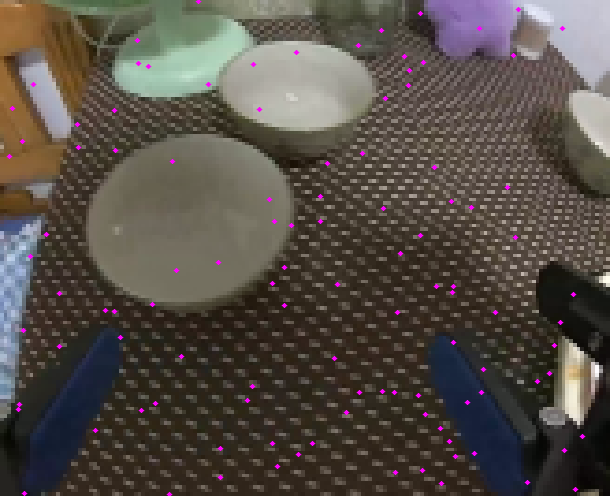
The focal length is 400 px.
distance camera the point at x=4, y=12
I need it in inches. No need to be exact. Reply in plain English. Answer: 14 in or so.
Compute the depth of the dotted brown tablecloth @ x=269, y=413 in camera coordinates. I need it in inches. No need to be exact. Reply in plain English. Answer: Around 9 in.
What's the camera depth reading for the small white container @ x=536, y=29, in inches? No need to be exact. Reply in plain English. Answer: The camera is 17 in from the small white container @ x=536, y=29.
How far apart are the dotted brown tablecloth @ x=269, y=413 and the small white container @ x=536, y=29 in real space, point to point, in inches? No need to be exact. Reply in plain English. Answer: The distance is about 23 in.
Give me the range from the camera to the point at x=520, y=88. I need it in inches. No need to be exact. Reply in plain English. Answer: I'd estimate 17 in.
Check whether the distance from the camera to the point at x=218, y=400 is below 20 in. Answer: Yep.
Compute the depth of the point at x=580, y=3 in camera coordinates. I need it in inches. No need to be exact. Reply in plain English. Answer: Estimated at 20 in.
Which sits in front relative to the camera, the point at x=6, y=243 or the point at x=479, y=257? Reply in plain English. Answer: The point at x=479, y=257 is the nearer one.
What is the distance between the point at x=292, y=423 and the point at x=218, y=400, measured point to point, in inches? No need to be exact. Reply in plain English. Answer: It's about 2 in.
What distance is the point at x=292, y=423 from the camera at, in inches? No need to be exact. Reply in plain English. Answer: Its depth is about 9 in.
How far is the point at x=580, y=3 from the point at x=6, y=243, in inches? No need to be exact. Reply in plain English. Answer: About 44 in, straight-line.
